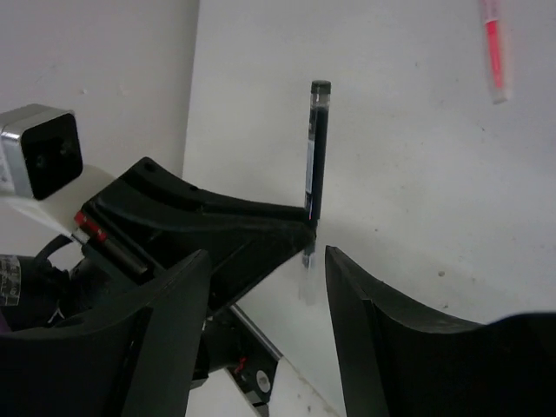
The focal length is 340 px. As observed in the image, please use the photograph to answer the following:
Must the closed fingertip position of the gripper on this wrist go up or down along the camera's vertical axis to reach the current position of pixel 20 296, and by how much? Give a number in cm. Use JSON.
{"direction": "down", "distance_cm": 3.2}

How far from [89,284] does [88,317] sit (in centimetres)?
16.6

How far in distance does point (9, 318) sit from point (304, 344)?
0.302m

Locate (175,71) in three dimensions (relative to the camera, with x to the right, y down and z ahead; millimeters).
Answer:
(-195, -262, 643)

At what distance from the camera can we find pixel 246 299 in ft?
1.687

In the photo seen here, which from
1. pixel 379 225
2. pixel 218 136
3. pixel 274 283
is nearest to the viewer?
pixel 379 225

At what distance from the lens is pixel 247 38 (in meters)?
0.475

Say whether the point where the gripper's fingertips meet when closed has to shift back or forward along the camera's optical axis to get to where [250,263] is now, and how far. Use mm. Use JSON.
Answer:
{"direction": "forward", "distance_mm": 58}

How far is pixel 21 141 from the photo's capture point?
6.57 inches

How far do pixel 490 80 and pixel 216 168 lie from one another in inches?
16.24

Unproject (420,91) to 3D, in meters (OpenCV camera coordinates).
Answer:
(0.116, -0.098, 0.280)

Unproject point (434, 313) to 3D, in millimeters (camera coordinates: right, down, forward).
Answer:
(36, 24, 79)

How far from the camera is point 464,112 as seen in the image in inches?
9.99

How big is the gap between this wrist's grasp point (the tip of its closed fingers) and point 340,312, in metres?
0.045

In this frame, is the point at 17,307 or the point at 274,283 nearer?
the point at 17,307

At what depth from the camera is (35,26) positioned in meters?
0.509

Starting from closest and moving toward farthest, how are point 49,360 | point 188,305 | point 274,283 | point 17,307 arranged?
point 49,360 → point 188,305 → point 17,307 → point 274,283

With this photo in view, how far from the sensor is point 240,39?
0.489 metres

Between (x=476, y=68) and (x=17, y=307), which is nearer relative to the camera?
(x=17, y=307)

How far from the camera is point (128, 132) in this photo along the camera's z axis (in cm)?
63.0

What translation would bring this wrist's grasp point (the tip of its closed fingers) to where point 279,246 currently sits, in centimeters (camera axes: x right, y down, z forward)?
(0.5, 0.1, 5.3)

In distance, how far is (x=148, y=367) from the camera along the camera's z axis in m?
0.081

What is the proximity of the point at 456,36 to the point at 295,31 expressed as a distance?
0.642 feet

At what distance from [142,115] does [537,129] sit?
0.604 meters

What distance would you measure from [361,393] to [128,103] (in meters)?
0.649

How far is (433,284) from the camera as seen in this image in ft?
0.922

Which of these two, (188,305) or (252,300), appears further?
(252,300)
